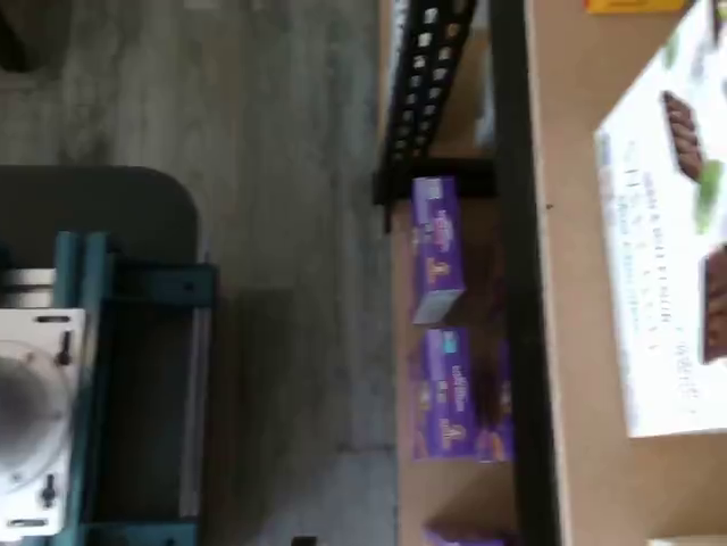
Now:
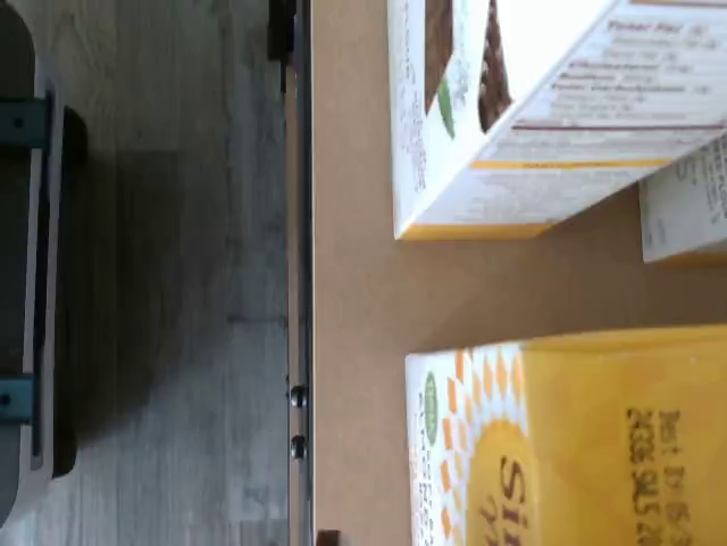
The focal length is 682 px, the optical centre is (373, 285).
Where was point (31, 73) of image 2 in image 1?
[196, 238]
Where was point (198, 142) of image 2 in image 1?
[309, 280]
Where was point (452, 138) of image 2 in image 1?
out of view
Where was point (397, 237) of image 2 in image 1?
[631, 436]
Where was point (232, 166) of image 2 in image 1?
[340, 301]
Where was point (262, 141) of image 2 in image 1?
[367, 278]
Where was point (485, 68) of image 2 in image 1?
out of view
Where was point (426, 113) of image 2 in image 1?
[704, 362]
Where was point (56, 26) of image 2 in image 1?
[186, 180]
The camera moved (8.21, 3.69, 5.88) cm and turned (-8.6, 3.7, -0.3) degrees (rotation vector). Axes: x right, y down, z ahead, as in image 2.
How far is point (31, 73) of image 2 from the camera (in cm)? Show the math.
In image 1: (196, 238)
Lens distortion: small
With the camera's turn undone = (196, 238) rotated by (8.6, -3.7, 0.3) degrees = (144, 130)
Shift in x = 144 - 31 = 113 px
Pixels from centre = 144 - 373 = -229 px
Depth = (focal length * move right - pixels from centre * move ahead) / shift = (682 * 8.21 - (-229) * 5.88) / 113 = (5599.22 - (-1346.52)) / 113 = 6945.74 / 113 = 61.5 cm
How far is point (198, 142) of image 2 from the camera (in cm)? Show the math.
In image 1: (309, 280)
Lens distortion: small
With the camera's turn undone = (309, 280) rotated by (8.6, -3.7, 0.3) degrees = (263, 176)
Shift in x = 263 - 198 = 65 px
Pixels from centre = 263 - 373 = -110 px
Depth = (focal length * move right - pixels from centre * move ahead) / shift = (682 * 8.21 - (-110) * 5.88) / 65 = (5599.22 - (-646.8)) / 65 = 6246.02 / 65 = 96.1 cm
